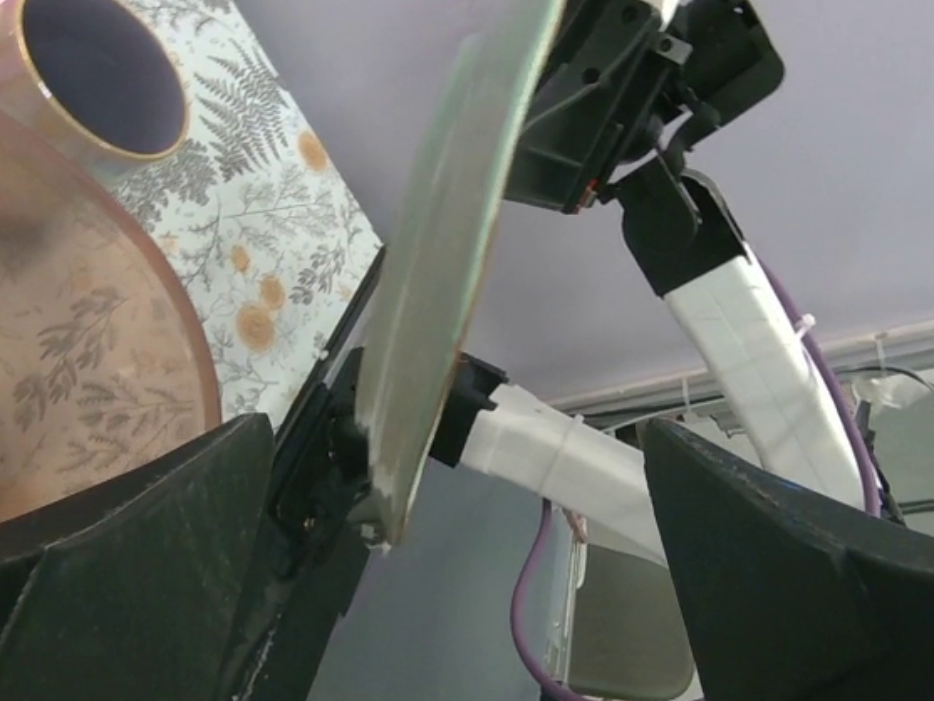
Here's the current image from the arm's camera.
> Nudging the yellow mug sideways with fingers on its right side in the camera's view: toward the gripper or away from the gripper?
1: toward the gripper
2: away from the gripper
2
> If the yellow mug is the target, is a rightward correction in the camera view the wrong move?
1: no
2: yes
2
